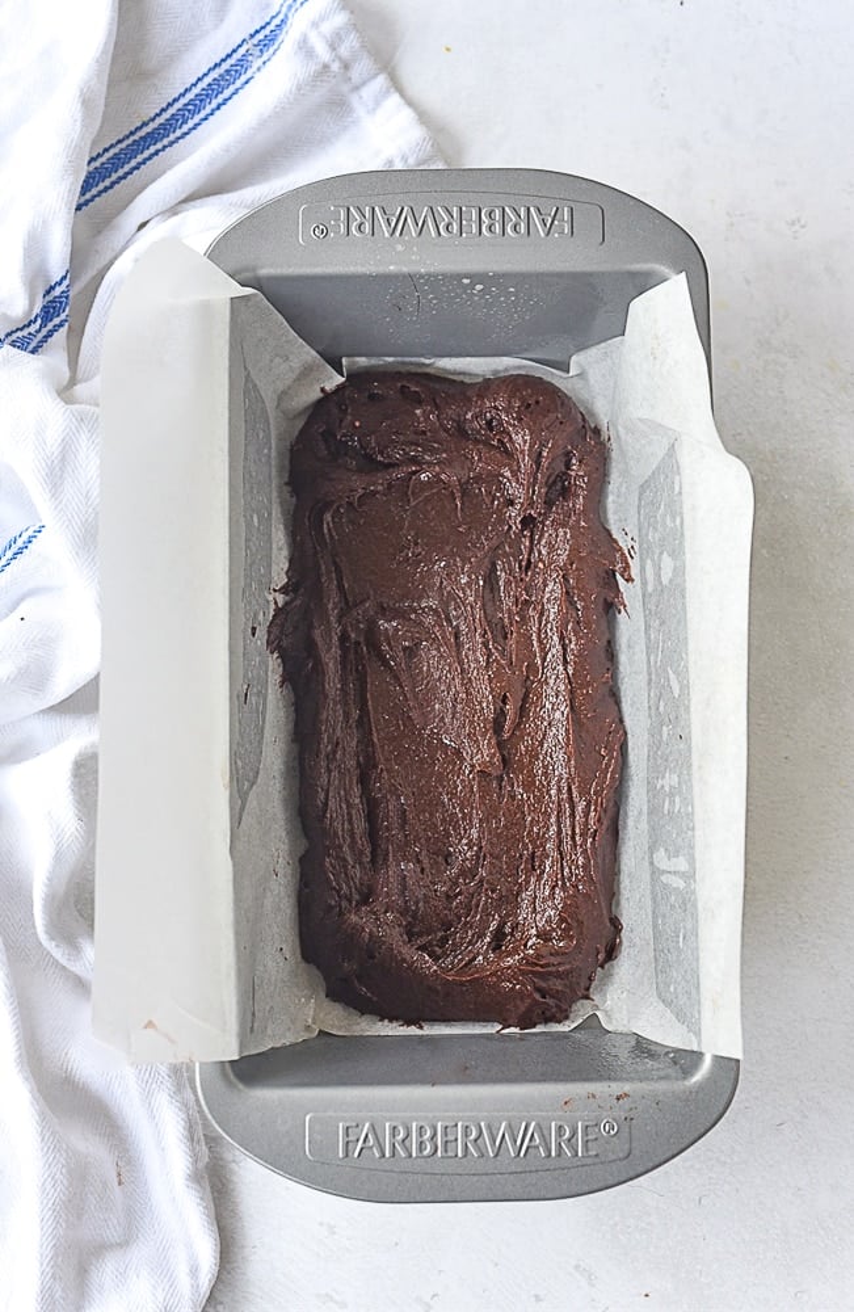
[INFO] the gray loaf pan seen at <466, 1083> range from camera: 20.3 inches
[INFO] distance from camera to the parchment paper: 22.3 inches
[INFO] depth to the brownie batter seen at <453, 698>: 23.4 inches
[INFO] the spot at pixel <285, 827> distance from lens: 23.0 inches
